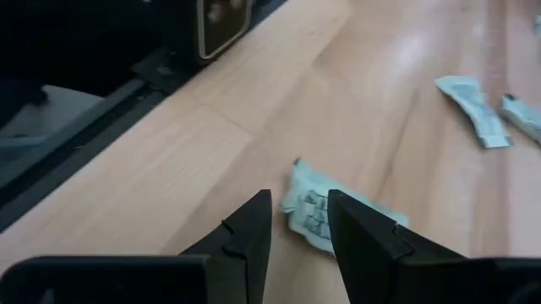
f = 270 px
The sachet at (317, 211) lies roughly 1.1 centimetres from the fingertips.
